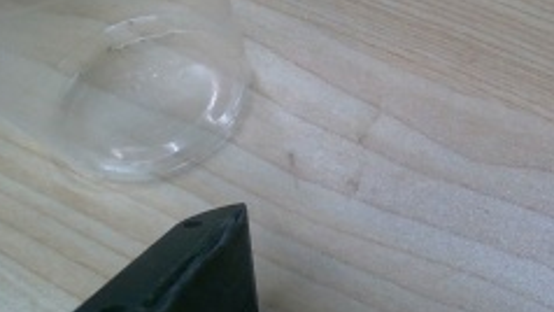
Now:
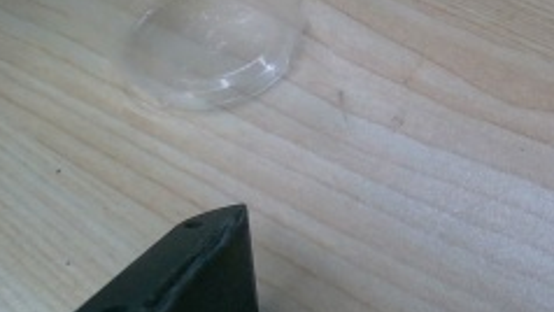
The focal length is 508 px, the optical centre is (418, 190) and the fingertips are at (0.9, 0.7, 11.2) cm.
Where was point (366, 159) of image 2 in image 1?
[320, 231]
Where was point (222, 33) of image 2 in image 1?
[162, 91]
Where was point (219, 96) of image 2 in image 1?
[160, 164]
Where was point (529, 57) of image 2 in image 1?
[492, 105]
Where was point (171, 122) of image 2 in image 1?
[106, 196]
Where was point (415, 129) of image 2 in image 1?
[372, 193]
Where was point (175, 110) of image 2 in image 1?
[111, 183]
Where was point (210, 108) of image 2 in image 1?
[150, 178]
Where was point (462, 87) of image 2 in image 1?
[421, 143]
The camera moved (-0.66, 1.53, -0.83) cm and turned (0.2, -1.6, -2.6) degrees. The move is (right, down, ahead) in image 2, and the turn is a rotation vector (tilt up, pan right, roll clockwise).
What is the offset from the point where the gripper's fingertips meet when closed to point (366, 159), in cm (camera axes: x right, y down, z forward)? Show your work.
Same point in image 1: (320, 231)
Lens distortion: small
With the camera's turn undone = (320, 231) rotated by (-0.2, 1.6, 2.6) degrees = (333, 228)
Parallax in y = 228 - 159 = 69 px
Pixels from centre = 228 - 190 = 38 px
Depth = (focal length · move down - pixels from centre · move ahead) / parallax = (508 · 1.53 - 38 · (-0.83)) / 69 = (777.24 - (-31.54)) / 69 = 808.78 / 69 = 11.7 cm
Right of the camera = (x - centre x) · depth / focal length = (366 - 418) · 11.7 / 508 = -1.2 cm
Down from the camera = (y - centre y) · depth / focal length = (159 - 190) · 11.7 / 508 = -0.7 cm
From the fingertips = (right, down, depth) - fingertips = (-1.2, -0.7, 11.7) - (0.9, 0.7, 11.2) = (-2.1, -1.4, 0.5) cm
Is that point where the fingertips would close? maybe
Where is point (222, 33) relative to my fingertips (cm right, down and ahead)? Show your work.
Same point in image 1: (162, 91)
Lens distortion: small
With the camera's turn undone = (162, 91) rotated by (-0.2, 1.6, 2.6) degrees = (184, 83)
Parallax in y = 83 - 33 = 50 px
Pixels from centre = 83 - 190 = -107 px
Depth = (focal length · move down - pixels from centre · move ahead) / parallax = (508 · 1.53 - (-107) · (-0.83)) / 50 = (777.24 - 88.81) / 50 = 688.43 / 50 = 13.8 cm
Right of the camera = (x - centre x) · depth / focal length = (222 - 418) · 13.8 / 508 = -5.3 cm
Down from the camera = (y - centre y) · depth / focal length = (33 - 190) · 13.8 / 508 = -4.3 cm
From the fingertips = (right, down, depth) - fingertips = (-5.3, -4.3, 13.8) - (0.9, 0.7, 11.2) = (-6.2, -5.0, 2.6) cm
Is that point where the fingertips would close? no
